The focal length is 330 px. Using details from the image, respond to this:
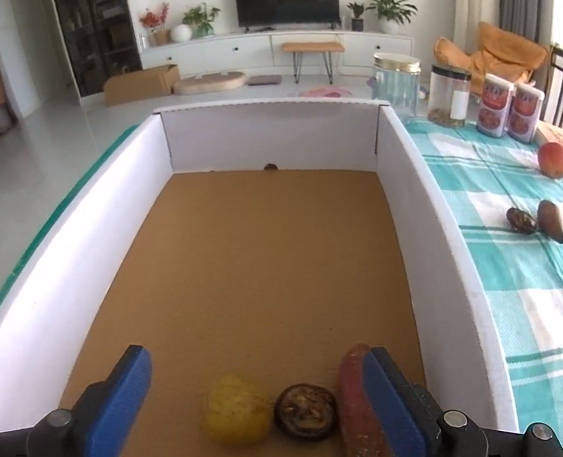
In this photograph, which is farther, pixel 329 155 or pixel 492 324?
pixel 329 155

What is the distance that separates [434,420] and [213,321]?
22.5cm

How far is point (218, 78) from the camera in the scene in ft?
8.26

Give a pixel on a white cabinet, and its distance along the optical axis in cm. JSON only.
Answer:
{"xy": [263, 47], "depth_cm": 251.6}

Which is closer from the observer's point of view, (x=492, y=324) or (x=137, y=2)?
(x=492, y=324)

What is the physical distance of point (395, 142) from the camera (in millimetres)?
328

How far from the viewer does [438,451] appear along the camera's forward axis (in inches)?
2.35

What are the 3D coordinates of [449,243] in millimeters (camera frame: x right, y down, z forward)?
(109, 8, 195)

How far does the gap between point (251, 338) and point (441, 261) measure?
0.16m

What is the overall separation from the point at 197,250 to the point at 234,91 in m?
2.35

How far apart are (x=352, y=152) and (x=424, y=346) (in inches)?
10.62

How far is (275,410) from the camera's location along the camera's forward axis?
0.630 feet

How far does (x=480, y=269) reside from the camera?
306mm

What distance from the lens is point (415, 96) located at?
0.55m

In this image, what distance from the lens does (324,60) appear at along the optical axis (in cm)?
248.2

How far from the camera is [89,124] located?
91.93 inches

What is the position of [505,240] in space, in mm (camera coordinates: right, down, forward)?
(273, 7, 339)

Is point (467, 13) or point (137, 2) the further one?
point (137, 2)
